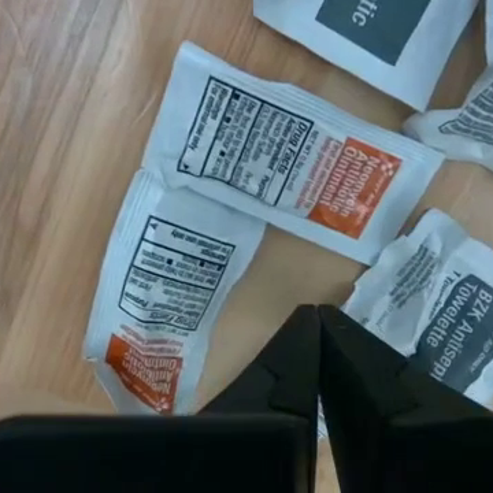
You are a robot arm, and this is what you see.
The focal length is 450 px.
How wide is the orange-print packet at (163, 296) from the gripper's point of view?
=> about 1.1 inches
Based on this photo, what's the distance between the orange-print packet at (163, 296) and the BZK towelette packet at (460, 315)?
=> about 3.1 inches
